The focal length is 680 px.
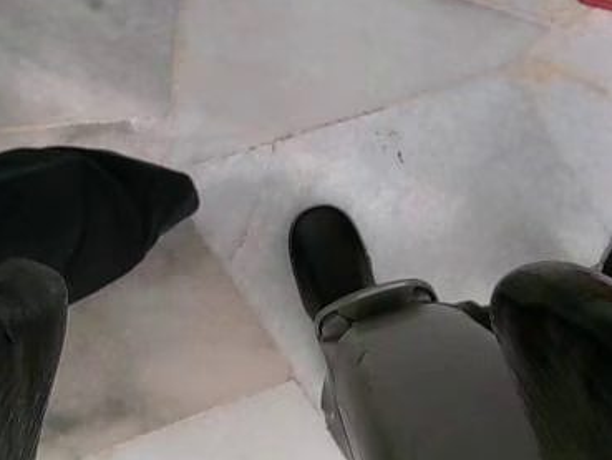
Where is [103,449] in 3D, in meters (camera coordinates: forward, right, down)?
(0.641, -0.199, 0.216)

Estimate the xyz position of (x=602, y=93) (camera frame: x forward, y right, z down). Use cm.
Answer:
(64.3, 26.7, -12.3)

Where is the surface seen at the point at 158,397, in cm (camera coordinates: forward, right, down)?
(63.9, -14.3, 16.3)

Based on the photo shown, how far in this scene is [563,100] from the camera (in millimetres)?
642

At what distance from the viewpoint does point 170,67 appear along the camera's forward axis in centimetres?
62.3

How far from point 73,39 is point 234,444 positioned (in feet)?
1.36

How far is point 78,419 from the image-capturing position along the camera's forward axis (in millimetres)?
639

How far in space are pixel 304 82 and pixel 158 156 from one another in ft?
0.50

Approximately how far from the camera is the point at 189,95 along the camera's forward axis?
62.6 cm

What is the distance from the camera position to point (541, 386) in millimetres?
93

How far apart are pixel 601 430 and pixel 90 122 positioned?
0.61m

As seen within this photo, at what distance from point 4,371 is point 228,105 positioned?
1.888ft

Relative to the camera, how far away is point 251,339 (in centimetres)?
63.9

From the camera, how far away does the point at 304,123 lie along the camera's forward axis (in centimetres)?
63.2

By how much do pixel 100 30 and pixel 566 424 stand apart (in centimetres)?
61.3

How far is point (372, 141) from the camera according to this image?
637 millimetres

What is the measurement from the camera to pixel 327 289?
1.973 feet

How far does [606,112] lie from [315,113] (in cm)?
26.3
